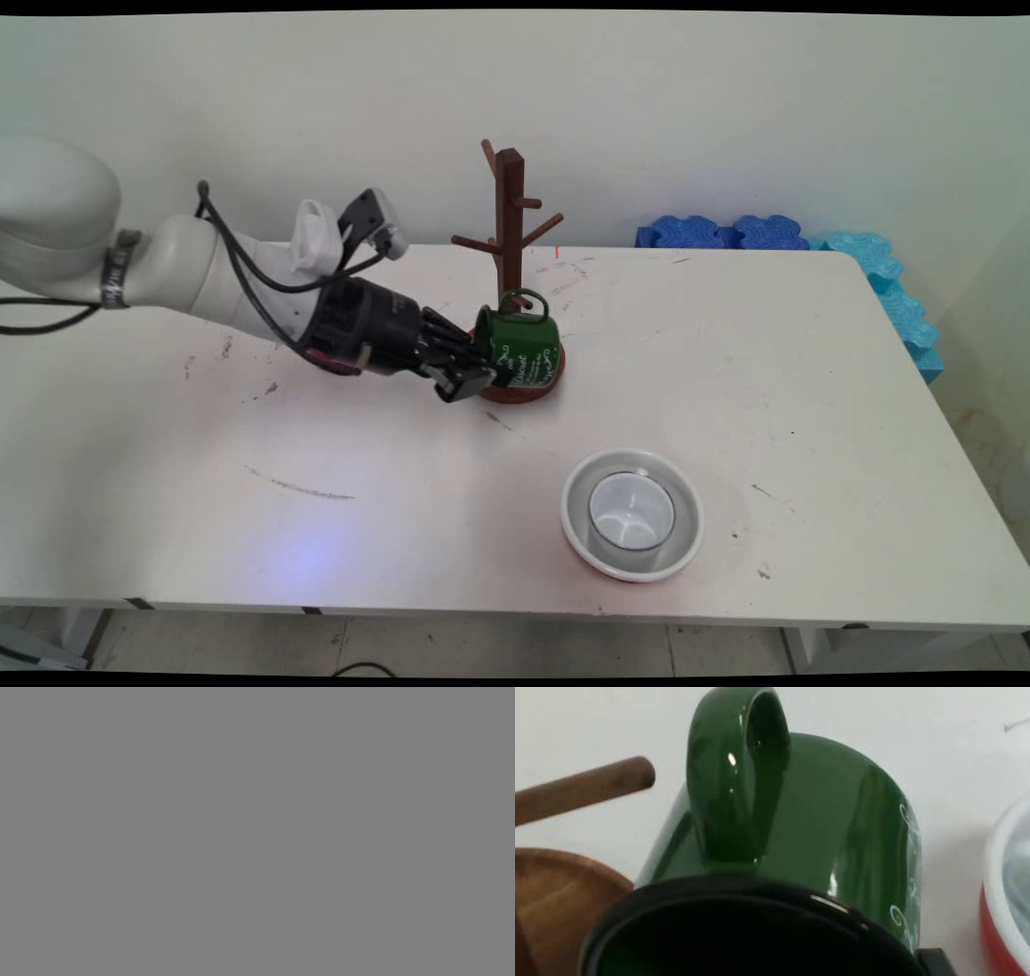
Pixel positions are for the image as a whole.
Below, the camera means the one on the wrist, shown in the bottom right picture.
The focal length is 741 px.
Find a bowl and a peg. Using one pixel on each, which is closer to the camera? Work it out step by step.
Bowl: at (1008, 874), depth ≈ 35.2 cm
Peg: at (557, 796), depth ≈ 23.2 cm
Depths: 23.2 < 35.2
Answer: peg
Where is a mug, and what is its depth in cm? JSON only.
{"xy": [803, 821], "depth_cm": 17.4}
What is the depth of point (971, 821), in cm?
44.8
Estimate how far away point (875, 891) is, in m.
0.169
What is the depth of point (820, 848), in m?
0.168
